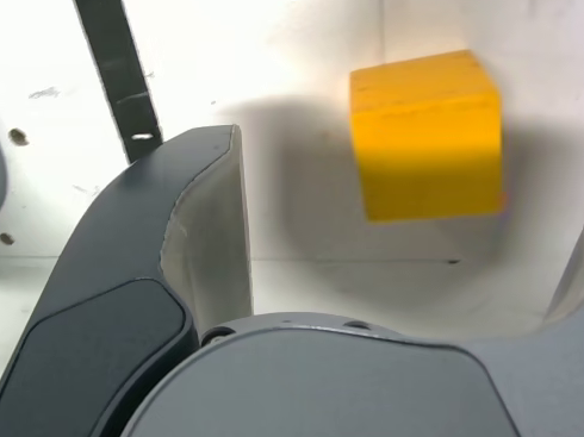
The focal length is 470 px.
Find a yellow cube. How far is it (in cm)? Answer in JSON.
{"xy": [427, 136], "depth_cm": 13.1}
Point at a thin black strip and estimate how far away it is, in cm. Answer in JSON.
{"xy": [106, 35], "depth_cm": 18.0}
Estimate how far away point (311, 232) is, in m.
0.208
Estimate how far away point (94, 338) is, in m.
0.066
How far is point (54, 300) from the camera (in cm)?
7.3
